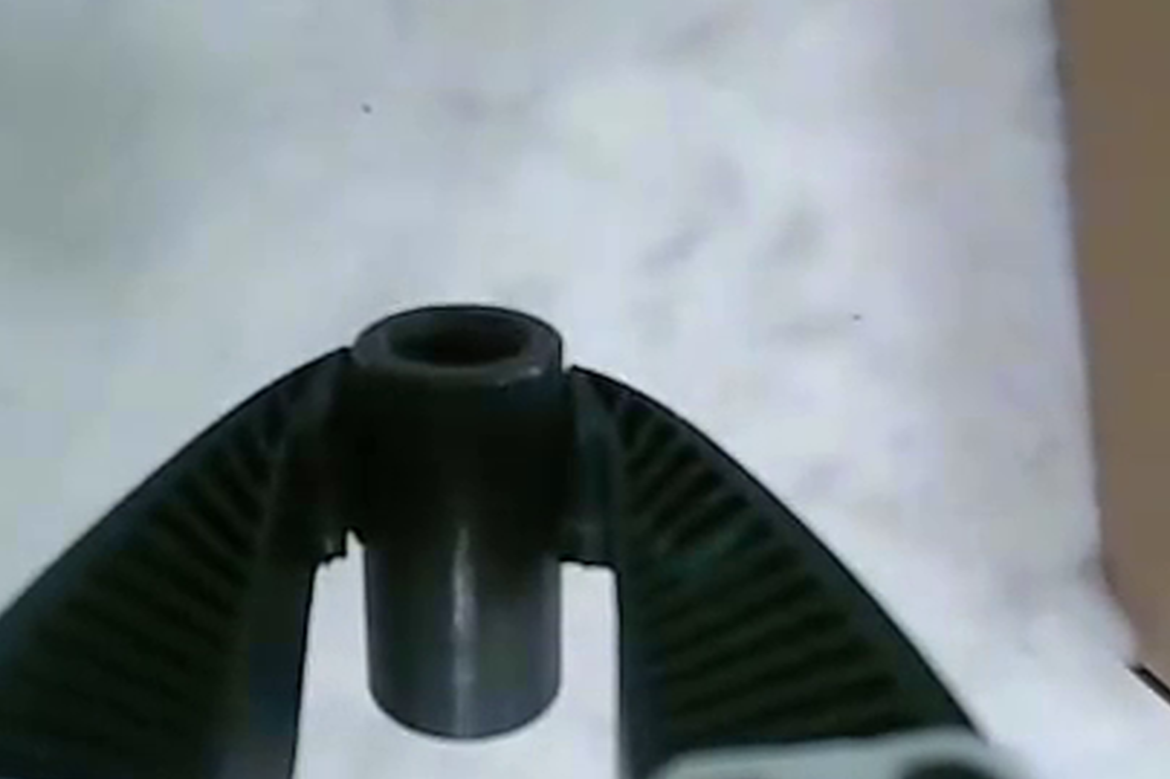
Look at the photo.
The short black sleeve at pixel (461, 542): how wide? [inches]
0.8 inches
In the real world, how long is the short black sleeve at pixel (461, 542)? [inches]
1.6 inches
